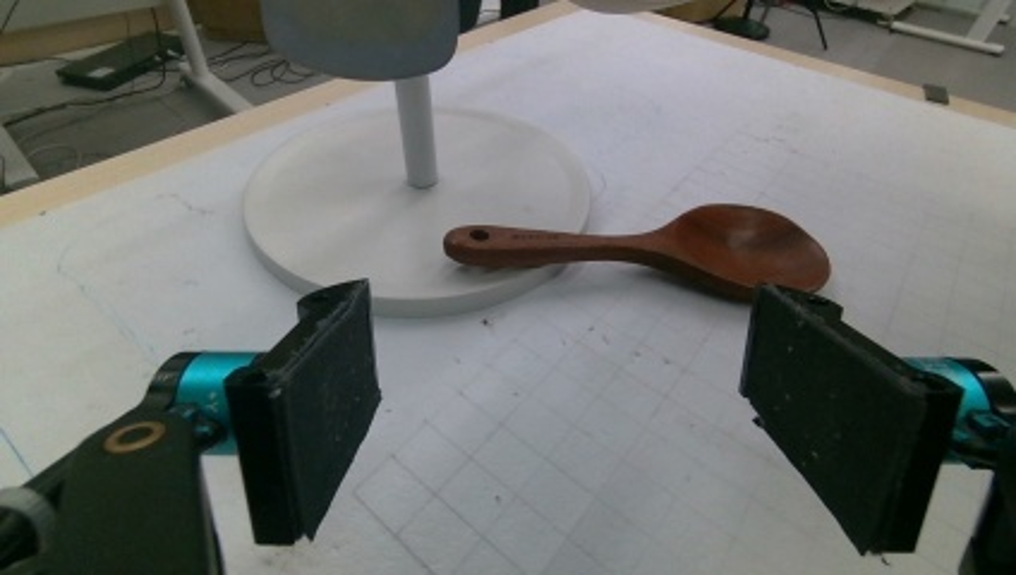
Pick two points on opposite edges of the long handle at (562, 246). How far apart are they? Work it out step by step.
Actual size ≈ 10.0 cm
Opposite edges: (444, 246), (638, 246)
Size in the image = 638 - 444 = 194 px
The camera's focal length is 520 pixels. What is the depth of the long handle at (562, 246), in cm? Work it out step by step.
Distance from the camera = focal length · actual size / size in the image = 520 · 10.0 / 194 = 26.8 cm
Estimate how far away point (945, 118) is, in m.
0.469
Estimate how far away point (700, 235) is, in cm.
29.2
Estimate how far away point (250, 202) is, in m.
0.296
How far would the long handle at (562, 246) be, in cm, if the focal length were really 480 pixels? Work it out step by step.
Distance from the camera = focal length · actual size / size in the image = 480 · 10.0 / 194 = 24.7 cm
